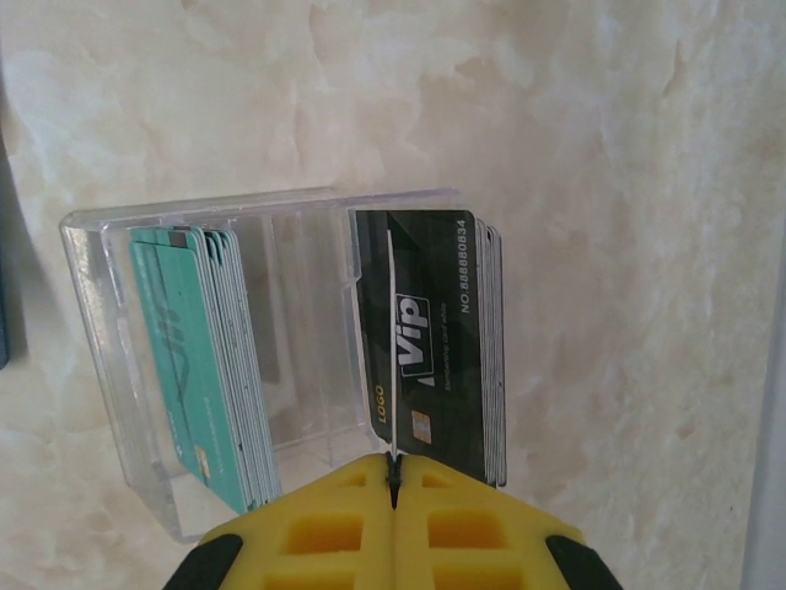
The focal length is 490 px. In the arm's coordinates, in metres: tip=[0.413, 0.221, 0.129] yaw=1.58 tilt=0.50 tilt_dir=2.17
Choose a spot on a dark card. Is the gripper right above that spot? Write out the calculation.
Dark card: at (430, 320)
Spot straight below the gripper: (277, 340)
Offset right in the picture ≈ 0.035 m
Offset up in the picture ≈ 0.019 m
Picture right, in the arm's axes = (cos(yaw), sin(yaw)) = (cos(1.58), sin(1.58)) = (-0.009, 1.000)
Picture up, in the arm's axes = (-sin(yaw), cos(yaw)) = (-1.000, -0.009)
Move = offset right × picture right + offset up × picture up = 0.035 × (-0.009, 1.000) + 0.019 × (-1.000, -0.009) = (-0.019, 0.035) m
Target = tip + move = (0.413, 0.221) + (-0.019, 0.035) = (0.394, 0.256) m
Length of the move = √((-0.019)² + 0.035²) = 0.040 m
Lined up (within 0.02 m)? 0.040 ≥ 0.02, so no
